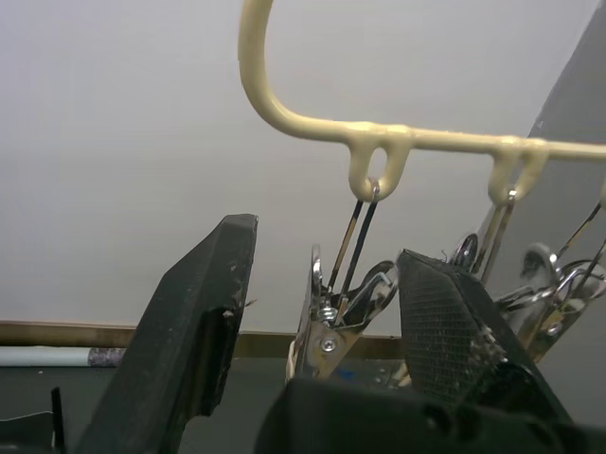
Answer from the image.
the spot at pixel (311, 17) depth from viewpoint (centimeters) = 53.1
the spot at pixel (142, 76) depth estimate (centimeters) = 55.0
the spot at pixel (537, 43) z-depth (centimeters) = 60.2
